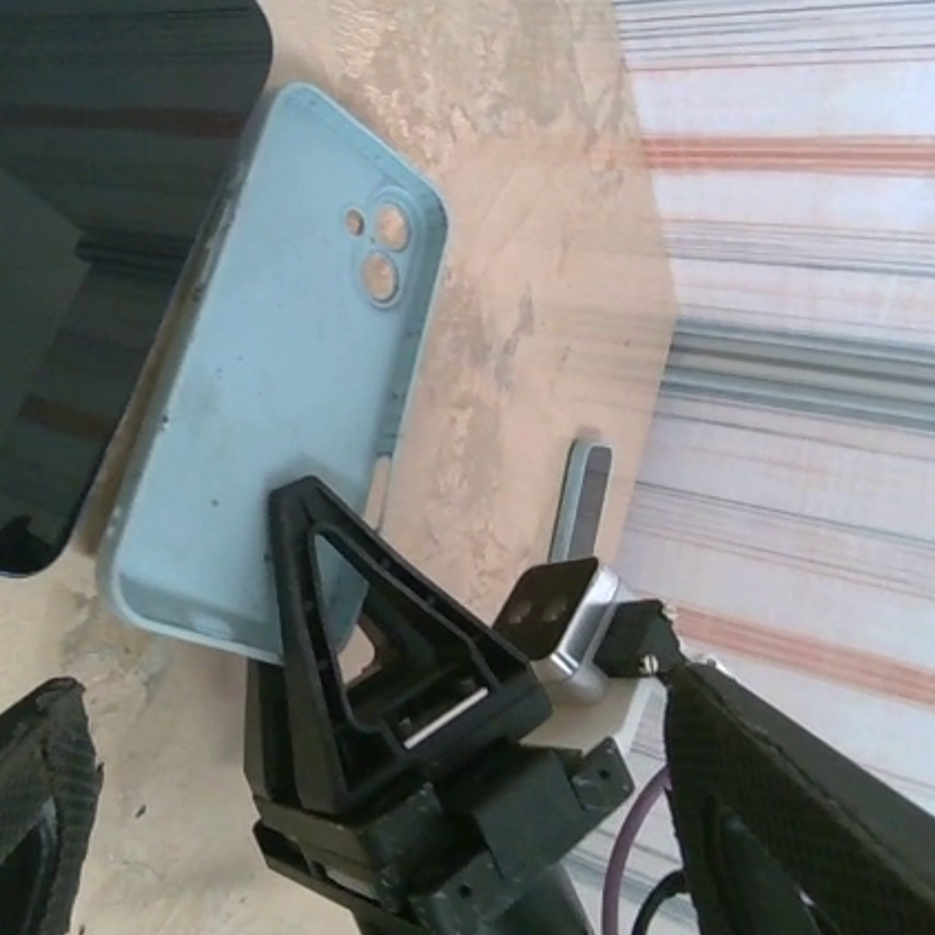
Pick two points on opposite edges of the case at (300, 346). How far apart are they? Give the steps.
Physical size ≈ 15.1 cm
Edges: (195, 641), (376, 136)
Size in the image = sqrt((376 - 195)^2 + (641 - 136)^2) = 536 px
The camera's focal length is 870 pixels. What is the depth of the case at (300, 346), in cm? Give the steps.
Distance from the camera = focal length * physical size / size in the image = 870 * 15.1 / 536 = 24.5 cm
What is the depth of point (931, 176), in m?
0.539
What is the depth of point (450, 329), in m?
0.371
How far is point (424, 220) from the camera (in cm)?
27.0
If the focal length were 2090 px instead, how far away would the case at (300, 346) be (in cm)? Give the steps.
Distance from the camera = focal length * physical size / size in the image = 2090 * 15.1 / 536 = 58.9 cm
